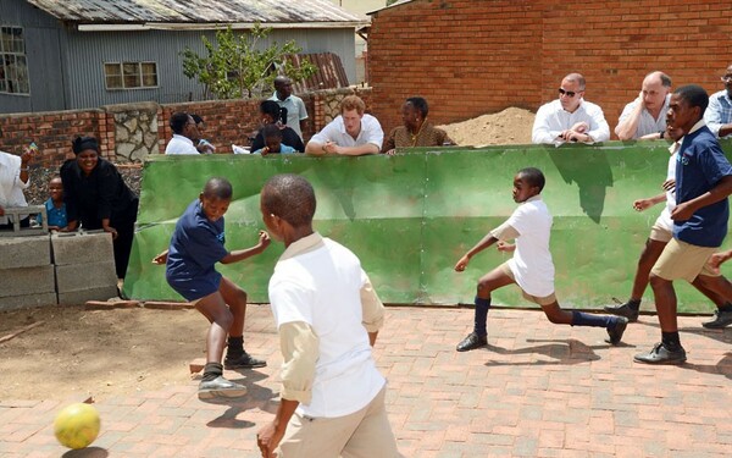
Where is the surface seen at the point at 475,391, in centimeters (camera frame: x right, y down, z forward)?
(74, 111, 601)

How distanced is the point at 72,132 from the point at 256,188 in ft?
25.9

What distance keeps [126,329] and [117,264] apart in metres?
1.46

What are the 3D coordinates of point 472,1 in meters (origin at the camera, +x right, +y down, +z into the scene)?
(2.04, -4.34, 16.86)

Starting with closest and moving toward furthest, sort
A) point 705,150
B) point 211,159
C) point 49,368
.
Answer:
point 705,150 → point 49,368 → point 211,159

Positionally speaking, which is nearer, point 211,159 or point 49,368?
point 49,368

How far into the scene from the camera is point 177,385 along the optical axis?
6.41 m

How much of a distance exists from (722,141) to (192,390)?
4938mm

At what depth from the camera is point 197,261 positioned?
20.2 feet

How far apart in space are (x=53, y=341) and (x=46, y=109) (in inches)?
507

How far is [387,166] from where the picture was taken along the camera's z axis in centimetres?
849

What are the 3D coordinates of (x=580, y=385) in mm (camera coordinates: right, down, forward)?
(1465, 1068, 6035)

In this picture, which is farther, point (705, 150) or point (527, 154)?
point (527, 154)

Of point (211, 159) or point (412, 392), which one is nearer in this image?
point (412, 392)

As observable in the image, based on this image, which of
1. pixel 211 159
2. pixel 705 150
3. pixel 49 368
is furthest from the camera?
pixel 211 159

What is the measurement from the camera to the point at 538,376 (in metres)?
6.24

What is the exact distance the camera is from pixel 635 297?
734cm

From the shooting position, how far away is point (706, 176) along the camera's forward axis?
5969 mm

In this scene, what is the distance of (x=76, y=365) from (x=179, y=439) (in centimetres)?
223

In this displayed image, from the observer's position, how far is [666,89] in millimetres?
7695

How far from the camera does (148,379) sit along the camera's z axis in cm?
686

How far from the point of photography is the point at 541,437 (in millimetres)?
5227

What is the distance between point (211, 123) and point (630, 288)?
39.3 feet
